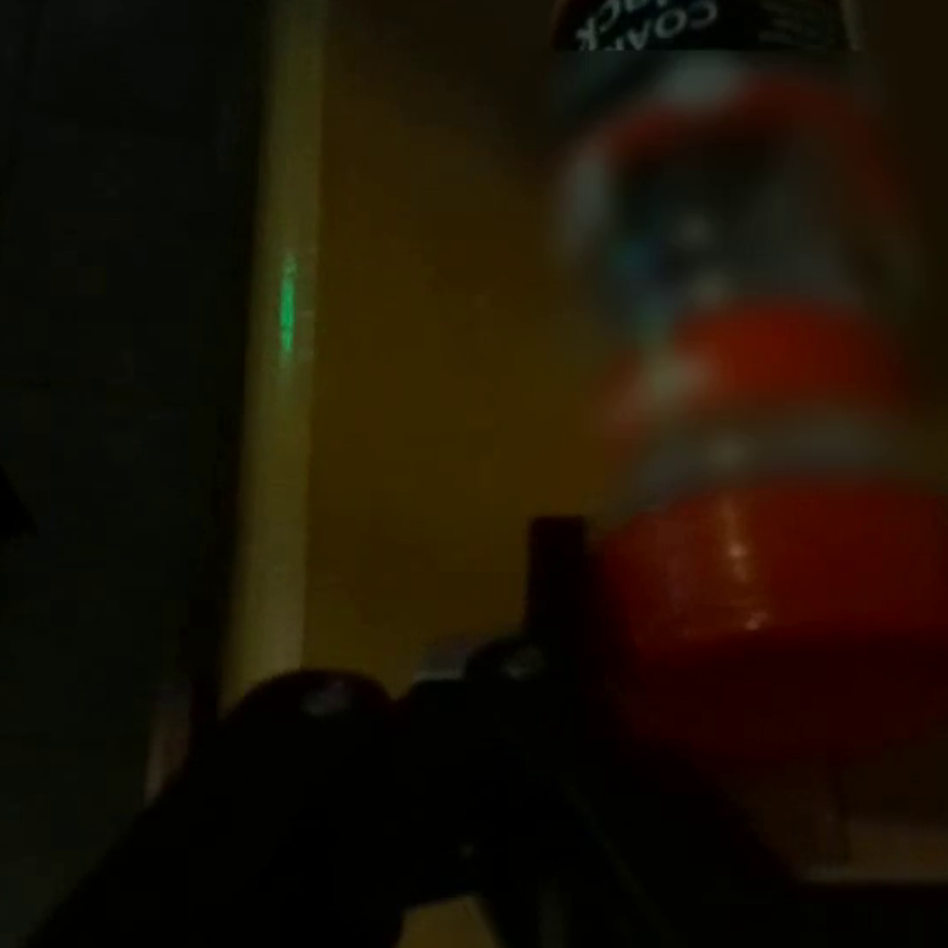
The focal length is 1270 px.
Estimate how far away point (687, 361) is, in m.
0.163
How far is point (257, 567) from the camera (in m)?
0.183
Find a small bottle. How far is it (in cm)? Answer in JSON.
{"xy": [792, 642], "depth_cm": 14.1}
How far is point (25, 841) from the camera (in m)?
0.904
